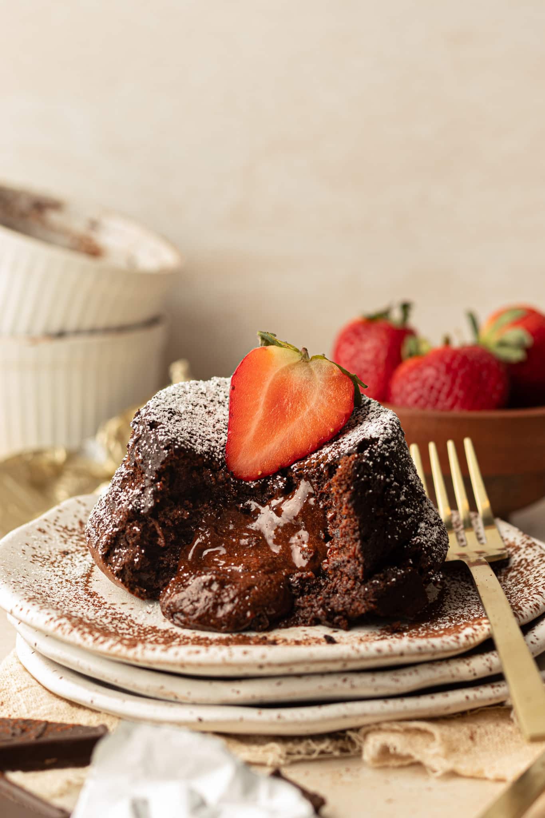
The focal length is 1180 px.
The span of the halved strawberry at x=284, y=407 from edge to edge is 3.0 centimetres.
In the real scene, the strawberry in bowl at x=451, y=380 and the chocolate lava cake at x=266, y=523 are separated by 12.9 centimetres, point to point.
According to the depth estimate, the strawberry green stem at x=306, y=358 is 31.1 centimetres from the camera.
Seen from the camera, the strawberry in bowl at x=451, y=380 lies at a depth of 40.7 centimetres.
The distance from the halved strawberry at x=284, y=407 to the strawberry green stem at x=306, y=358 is 1.5 centimetres.
